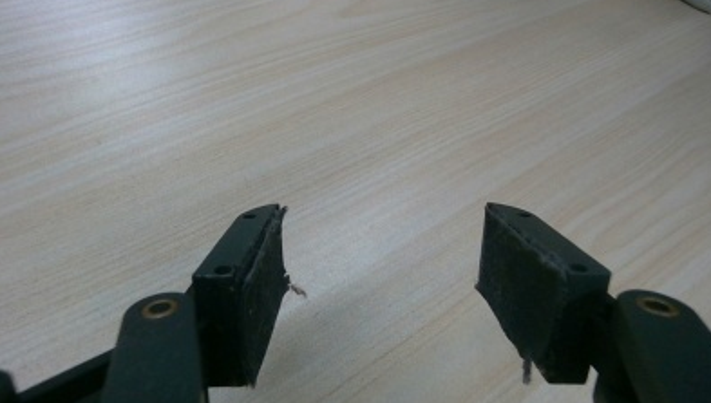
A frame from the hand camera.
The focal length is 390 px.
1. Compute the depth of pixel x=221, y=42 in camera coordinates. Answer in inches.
Roughly 7.9 in from the viewpoint.
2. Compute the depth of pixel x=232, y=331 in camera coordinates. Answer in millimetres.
The depth is 69 mm.
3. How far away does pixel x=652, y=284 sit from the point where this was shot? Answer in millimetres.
Maybe 158 mm.
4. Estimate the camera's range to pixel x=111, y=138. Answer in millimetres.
Somewhere near 158 mm.
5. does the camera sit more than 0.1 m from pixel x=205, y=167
Yes
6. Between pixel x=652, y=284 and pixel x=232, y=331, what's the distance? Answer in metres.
My estimate is 0.168 m.
